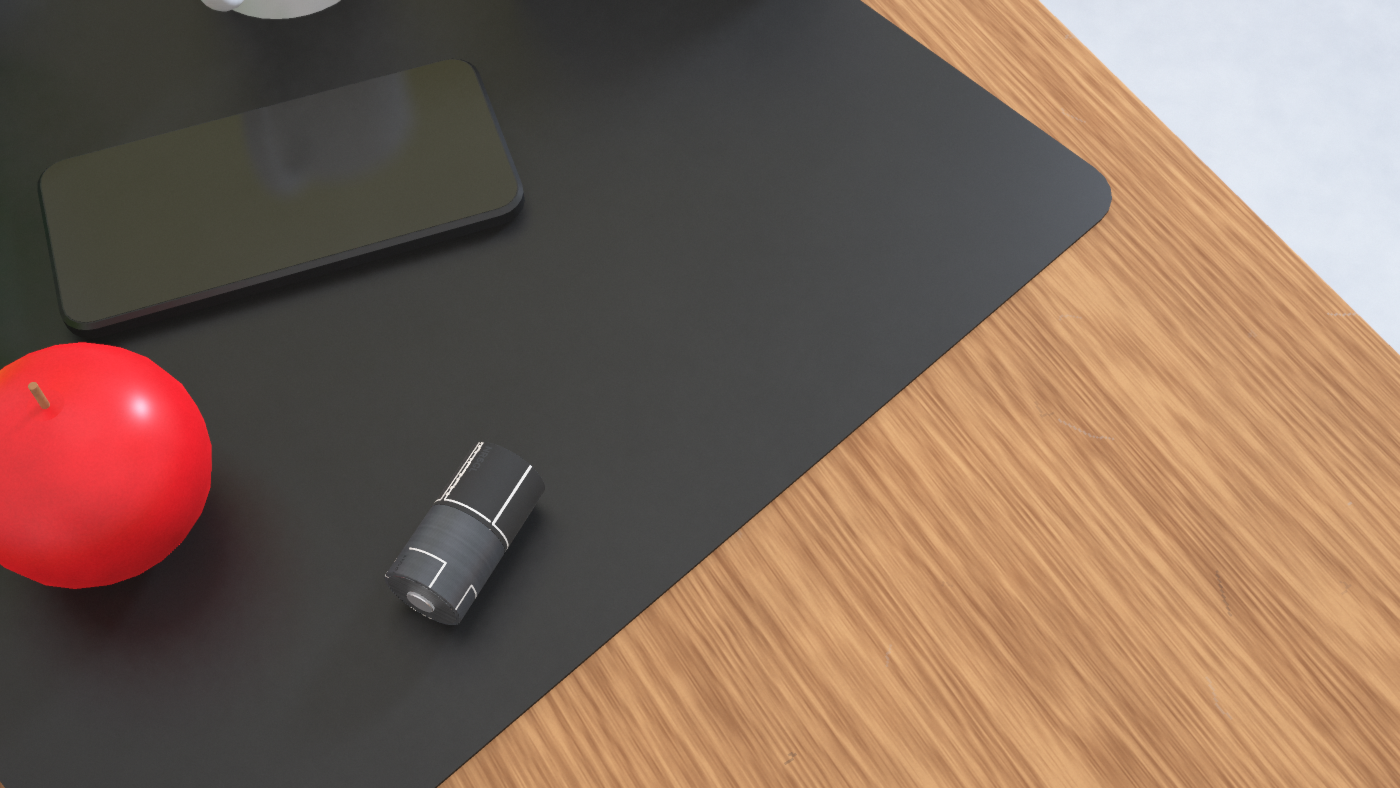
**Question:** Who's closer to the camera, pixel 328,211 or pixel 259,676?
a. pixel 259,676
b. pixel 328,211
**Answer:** a

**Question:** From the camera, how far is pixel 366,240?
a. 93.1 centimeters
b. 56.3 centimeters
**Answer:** b

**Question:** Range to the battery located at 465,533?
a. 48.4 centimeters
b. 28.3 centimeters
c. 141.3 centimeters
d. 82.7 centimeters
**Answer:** a

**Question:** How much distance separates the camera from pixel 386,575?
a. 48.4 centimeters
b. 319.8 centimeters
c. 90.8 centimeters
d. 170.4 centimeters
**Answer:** a

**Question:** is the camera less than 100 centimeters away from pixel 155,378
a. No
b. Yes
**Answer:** b

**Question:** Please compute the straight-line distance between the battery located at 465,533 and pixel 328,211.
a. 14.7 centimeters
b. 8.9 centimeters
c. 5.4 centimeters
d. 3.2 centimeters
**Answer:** a

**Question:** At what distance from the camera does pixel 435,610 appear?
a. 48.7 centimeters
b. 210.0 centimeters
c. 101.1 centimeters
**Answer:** a

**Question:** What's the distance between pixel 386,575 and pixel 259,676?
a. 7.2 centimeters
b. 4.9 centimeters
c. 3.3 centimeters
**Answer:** b

